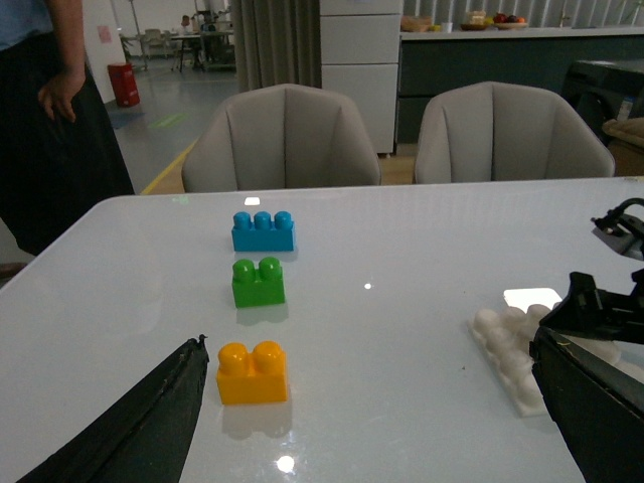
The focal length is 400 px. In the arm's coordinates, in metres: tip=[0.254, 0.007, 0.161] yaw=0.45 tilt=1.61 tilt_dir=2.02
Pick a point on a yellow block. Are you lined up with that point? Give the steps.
Yellow block: at (252, 372)
Going straight down, the gripper lands: below the picture
Offset right in the picture ≈ -0.068 m
Offset up in the picture ≈ 0.193 m
Picture right, in the arm's axes = (cos(yaw), sin(yaw)) = (cos(0.45), sin(0.45)) = (0.900, 0.435)
Picture up, in the arm's axes = (-sin(yaw), cos(yaw)) = (-0.435, 0.900)
Move = offset right × picture right + offset up × picture up = -0.068 × (0.900, 0.435) + 0.193 × (-0.435, 0.900) = (-0.145, 0.144) m
Goal = tip + move = (0.254, 0.007) + (-0.145, 0.144) = (0.109, 0.151) m
Length of the move = √((-0.145)² + 0.144²) = 0.204 m
Lined up (within 0.02 m)? 0.204 ≥ 0.02, so no
